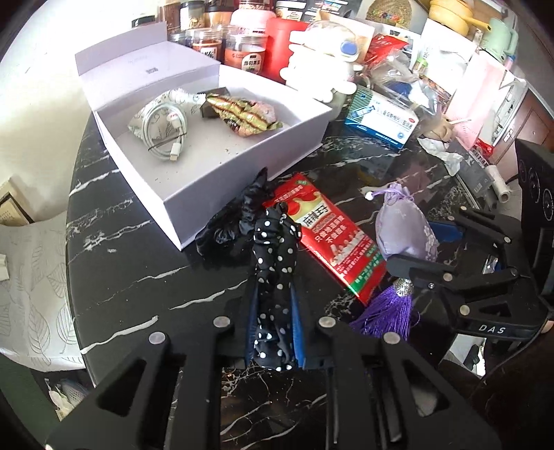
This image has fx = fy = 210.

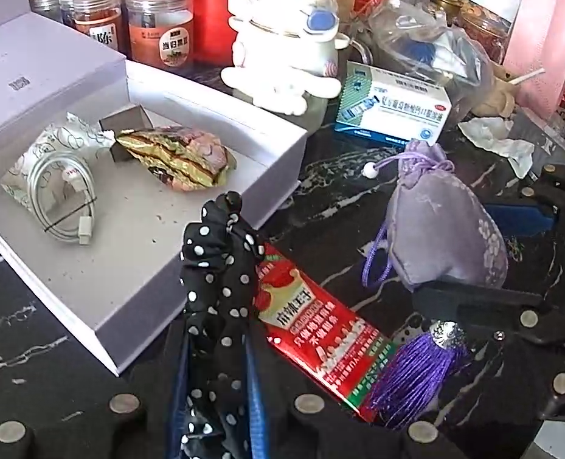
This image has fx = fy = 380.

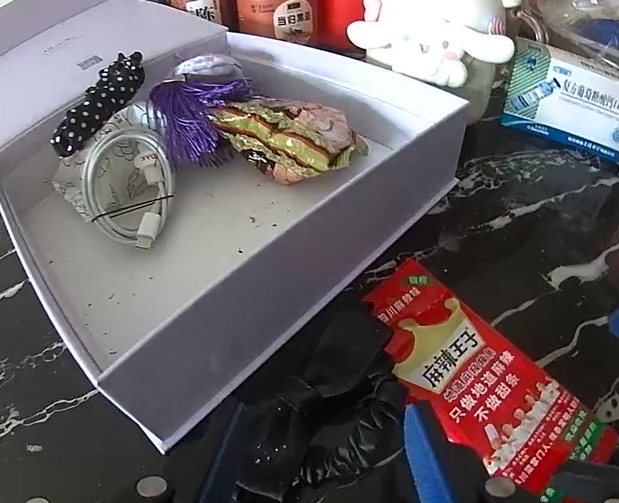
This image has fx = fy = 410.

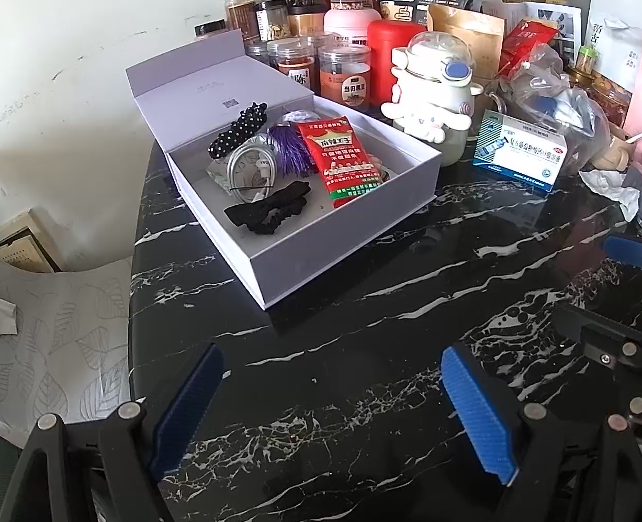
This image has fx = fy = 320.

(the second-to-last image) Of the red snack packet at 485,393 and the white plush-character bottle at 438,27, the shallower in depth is the red snack packet.
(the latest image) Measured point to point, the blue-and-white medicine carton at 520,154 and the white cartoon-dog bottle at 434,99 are 145mm apart.
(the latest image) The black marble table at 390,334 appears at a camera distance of 245mm.
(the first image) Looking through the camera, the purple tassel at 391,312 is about 136mm away.
